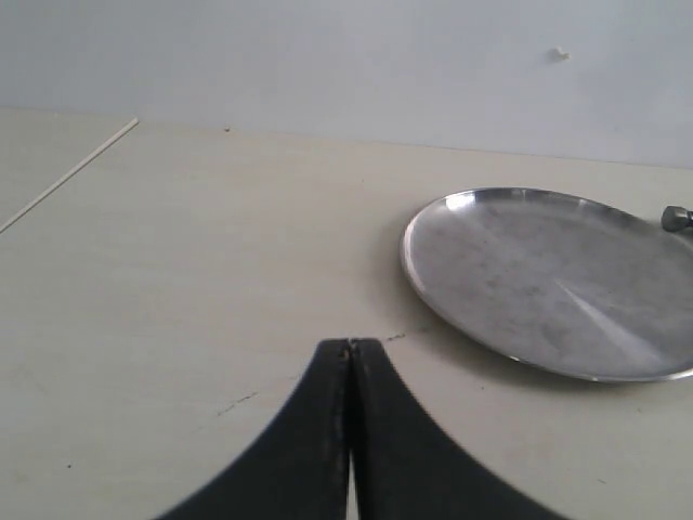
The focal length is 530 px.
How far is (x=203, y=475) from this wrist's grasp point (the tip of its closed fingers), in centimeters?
19.6

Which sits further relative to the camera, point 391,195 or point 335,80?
point 335,80

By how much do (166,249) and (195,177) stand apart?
143 millimetres

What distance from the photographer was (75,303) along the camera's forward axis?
387 mm

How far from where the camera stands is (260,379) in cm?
33.2

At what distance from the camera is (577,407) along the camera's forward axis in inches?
12.84

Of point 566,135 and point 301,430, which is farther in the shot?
point 566,135

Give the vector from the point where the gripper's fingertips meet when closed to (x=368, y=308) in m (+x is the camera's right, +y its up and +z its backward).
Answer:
(0.016, -0.022, -0.278)

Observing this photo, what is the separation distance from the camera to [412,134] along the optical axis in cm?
67.9

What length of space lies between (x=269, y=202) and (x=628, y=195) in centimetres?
38.9

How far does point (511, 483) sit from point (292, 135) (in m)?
0.51

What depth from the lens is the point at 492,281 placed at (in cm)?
43.1

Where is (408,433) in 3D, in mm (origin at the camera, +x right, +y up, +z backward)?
(9, -29, -79)

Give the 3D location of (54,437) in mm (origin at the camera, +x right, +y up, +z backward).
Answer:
(-157, -109, -292)

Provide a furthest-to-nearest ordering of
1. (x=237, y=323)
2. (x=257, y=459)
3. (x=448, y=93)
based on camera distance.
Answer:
(x=448, y=93) → (x=237, y=323) → (x=257, y=459)

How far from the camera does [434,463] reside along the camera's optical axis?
0.231 feet

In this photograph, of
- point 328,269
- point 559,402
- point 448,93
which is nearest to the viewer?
point 559,402

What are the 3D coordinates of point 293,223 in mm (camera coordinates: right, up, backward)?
(-48, 12, -502)

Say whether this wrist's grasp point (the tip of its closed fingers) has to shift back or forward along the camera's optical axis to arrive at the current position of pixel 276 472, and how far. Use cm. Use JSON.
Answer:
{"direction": "back", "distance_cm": 5.2}

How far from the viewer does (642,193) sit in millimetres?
593

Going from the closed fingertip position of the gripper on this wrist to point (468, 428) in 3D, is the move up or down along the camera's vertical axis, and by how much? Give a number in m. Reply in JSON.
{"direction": "down", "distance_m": 0.079}

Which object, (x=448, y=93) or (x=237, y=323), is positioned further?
(x=448, y=93)

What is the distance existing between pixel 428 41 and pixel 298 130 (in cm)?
19.5

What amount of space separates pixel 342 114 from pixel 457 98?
0.14 meters

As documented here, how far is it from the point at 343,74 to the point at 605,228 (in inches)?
13.44

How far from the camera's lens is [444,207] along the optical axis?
1.690ft

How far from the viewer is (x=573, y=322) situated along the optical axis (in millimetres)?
393
